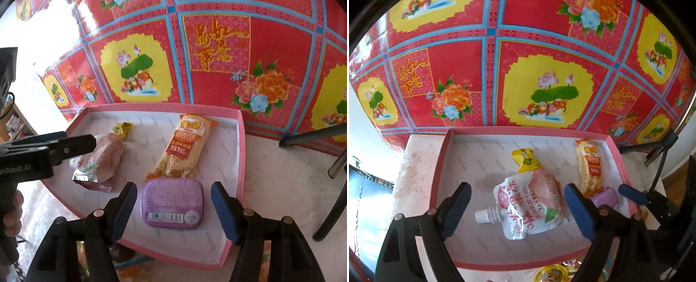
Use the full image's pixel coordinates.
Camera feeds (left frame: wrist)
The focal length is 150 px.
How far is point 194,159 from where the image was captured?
0.480 feet

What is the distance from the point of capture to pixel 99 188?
15.9 cm

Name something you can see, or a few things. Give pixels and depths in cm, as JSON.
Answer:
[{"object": "candy wrapper", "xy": [121, 129], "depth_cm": 19.8}, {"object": "pink tray", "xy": [241, 153], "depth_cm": 12.7}, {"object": "pale marbled desk", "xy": [280, 176], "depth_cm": 13.2}, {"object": "pouch", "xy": [101, 160], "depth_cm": 14.7}, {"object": "orange-and-yellow rice cracker packet", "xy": [185, 149], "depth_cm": 15.2}, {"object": "purple tin", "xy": [171, 204], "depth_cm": 11.9}]

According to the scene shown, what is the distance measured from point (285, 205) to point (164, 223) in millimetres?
128

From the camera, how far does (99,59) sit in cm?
17.5

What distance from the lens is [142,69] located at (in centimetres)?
17.2

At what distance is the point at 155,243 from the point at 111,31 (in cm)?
24.8

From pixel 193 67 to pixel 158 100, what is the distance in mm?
76

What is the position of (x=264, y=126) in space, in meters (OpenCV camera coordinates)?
(0.120, -0.020, 0.163)

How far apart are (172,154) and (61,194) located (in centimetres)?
18.4

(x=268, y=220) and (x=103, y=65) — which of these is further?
(x=103, y=65)

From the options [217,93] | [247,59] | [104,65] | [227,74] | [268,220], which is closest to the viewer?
[268,220]

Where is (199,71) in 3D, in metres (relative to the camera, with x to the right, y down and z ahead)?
(0.028, -0.078, 0.148)

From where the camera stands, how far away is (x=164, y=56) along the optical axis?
148 millimetres

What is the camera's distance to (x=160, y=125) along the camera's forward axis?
0.214m

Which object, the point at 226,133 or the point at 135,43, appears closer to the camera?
the point at 135,43

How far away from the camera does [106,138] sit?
0.171 meters

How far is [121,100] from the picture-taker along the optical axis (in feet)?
0.758
